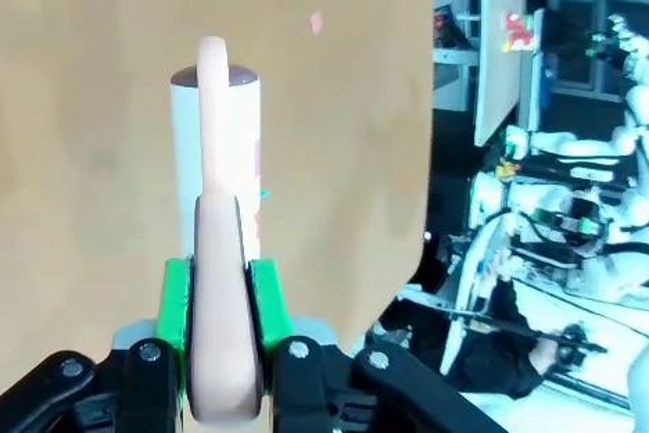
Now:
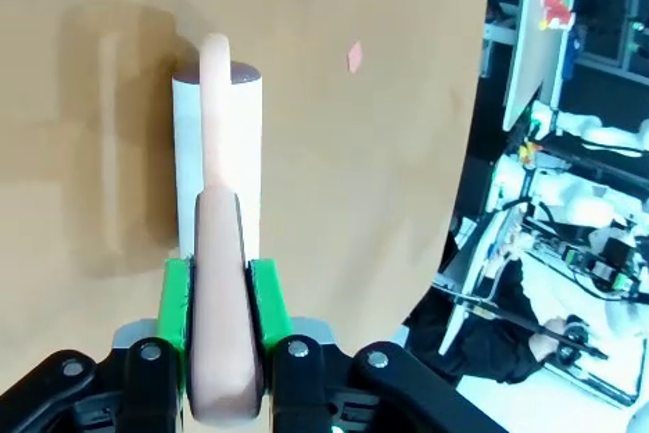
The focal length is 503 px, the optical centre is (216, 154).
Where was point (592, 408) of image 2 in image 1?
[600, 419]
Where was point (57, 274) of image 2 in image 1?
[114, 128]
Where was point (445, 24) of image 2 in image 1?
[394, 15]
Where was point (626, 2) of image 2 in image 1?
[592, 24]
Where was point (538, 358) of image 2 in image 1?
[541, 372]
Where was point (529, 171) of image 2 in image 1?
[506, 183]
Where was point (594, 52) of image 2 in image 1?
[567, 79]
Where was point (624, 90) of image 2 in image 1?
[598, 110]
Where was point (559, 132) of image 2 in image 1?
[535, 151]
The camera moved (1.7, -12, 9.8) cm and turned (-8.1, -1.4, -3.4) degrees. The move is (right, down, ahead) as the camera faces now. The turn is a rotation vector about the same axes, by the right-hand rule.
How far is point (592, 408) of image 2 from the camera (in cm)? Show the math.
In image 1: (600, 419)
Lens distortion: too large to triangulate
Depth by eye: about 253.2 cm
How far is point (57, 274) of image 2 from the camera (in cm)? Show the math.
In image 1: (114, 128)
Lens distortion: too large to triangulate
Depth by eye: about 21.8 cm
